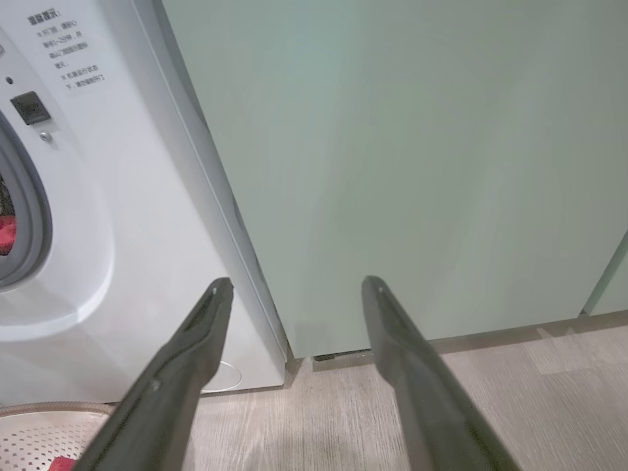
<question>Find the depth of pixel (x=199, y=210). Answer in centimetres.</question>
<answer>I'd say 30.4 centimetres.</answer>
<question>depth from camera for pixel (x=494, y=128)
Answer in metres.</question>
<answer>0.292 metres from the camera.</answer>
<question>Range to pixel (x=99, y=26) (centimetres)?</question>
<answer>Approximately 21.0 centimetres.</answer>
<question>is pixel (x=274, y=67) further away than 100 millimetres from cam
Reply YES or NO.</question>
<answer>YES.</answer>
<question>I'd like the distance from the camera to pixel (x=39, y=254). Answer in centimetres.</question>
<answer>Pixel (x=39, y=254) sits about 34.4 centimetres away.</answer>
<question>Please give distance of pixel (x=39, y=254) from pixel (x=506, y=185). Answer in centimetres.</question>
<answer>The distance is about 50.9 centimetres.</answer>
